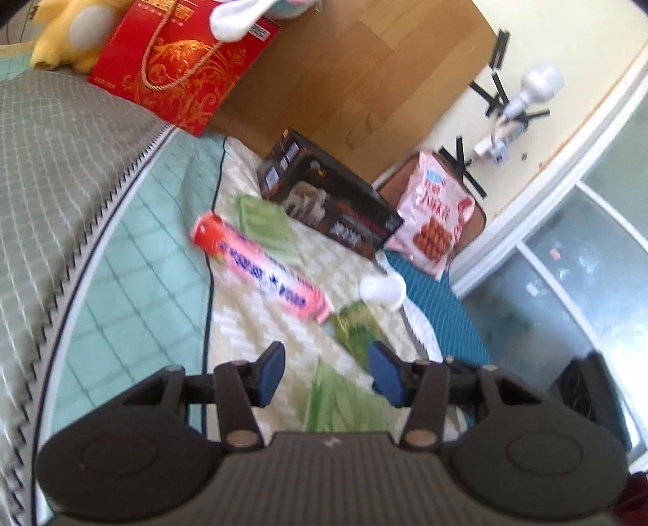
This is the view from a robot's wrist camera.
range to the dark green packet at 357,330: 26.8 centimetres
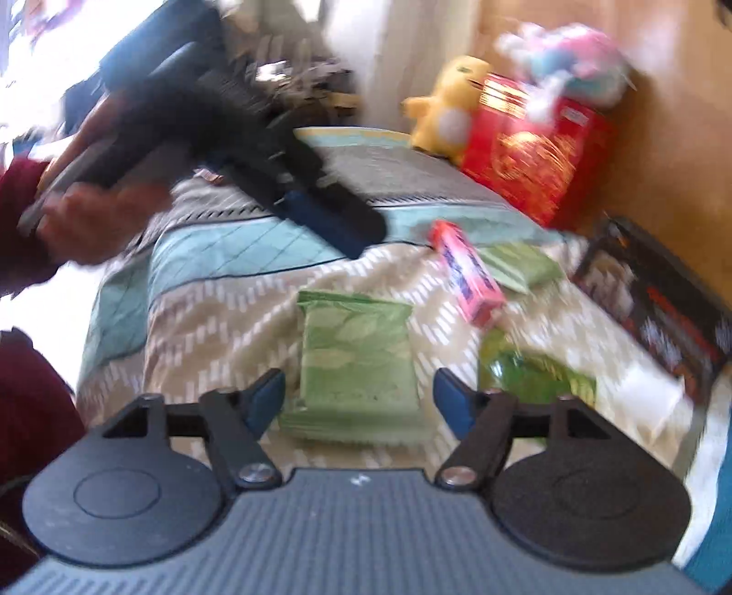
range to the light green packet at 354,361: 13.5 centimetres
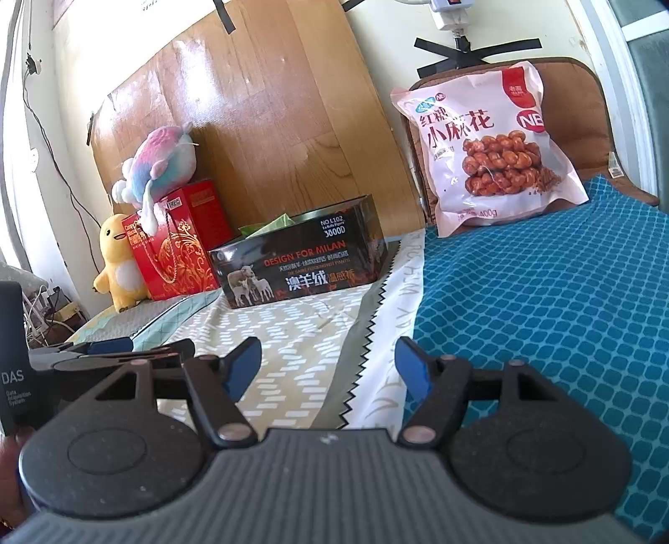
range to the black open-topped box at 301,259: 34.5 centimetres
